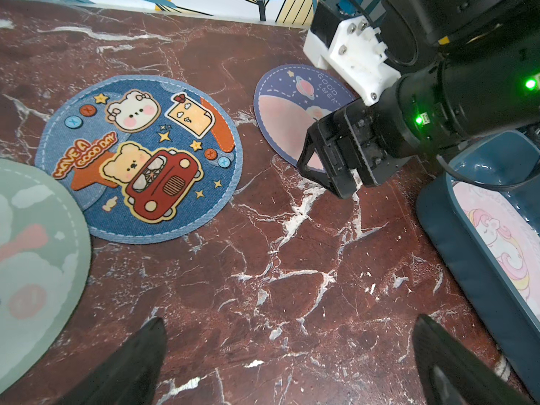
- vertically in the picture, does the pink unicorn coaster near (510, 240) go down or up to reach the blue bear coaster near (142, 156)?
= up
- hey, quick one: if someone slid the blue bear coaster near (142, 156) over to the pink unicorn coaster near (510, 240), would it be getting closer to the camera or farther from it?
= farther
- Based on this photo, does the end effector appear left of the pink unicorn coaster near (510, 240)?
= yes
- Where the pink unicorn coaster near (510, 240) is the reference, is the blue bear coaster near (142, 156) right or left of it in the photo?
= left
